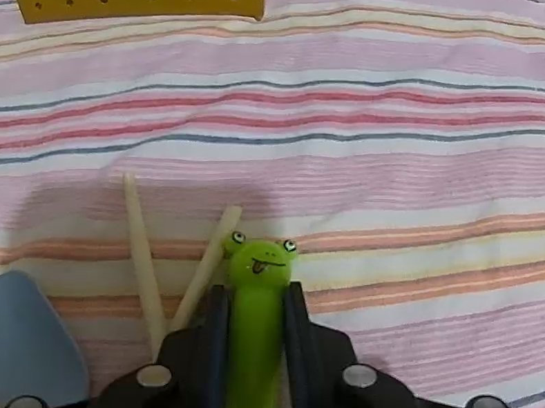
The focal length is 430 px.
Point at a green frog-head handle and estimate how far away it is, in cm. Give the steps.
Location: (257, 262)
Edges: (228, 258), (289, 269)
Size in pixels = sqrt((289 - 228)^2 + (269 - 258)^2) = 62 px
Physical size ≈ 1.7 cm
Distance from the camera = focal length * physical size / size in pixels = 430 * 1.7 / 62 = 11.8 cm
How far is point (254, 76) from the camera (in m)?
0.181
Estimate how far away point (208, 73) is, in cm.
18.2
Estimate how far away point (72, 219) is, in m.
0.140
